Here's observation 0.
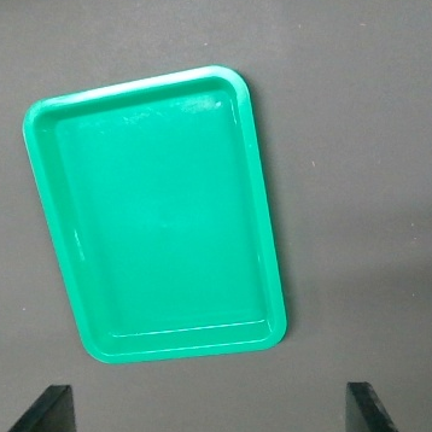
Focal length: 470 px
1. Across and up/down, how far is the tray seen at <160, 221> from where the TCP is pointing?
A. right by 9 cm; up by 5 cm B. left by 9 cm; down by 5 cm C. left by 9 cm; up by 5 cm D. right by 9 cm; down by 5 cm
C.
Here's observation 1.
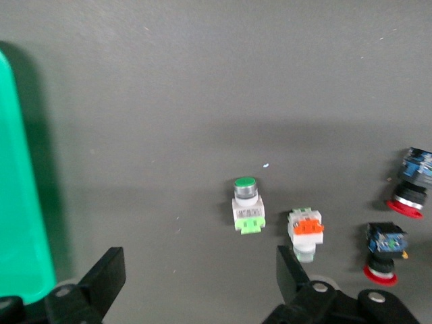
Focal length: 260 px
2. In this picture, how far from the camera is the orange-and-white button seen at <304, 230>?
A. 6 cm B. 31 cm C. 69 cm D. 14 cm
B.
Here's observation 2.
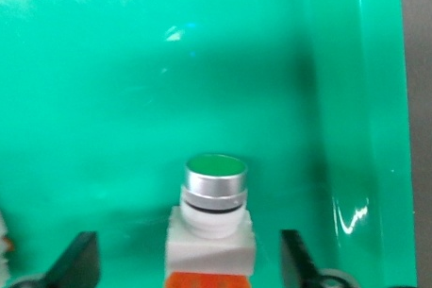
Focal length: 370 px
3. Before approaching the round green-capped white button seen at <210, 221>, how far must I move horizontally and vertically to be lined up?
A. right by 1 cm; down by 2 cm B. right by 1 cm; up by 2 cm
B.
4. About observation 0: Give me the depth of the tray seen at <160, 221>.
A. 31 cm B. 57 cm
B.
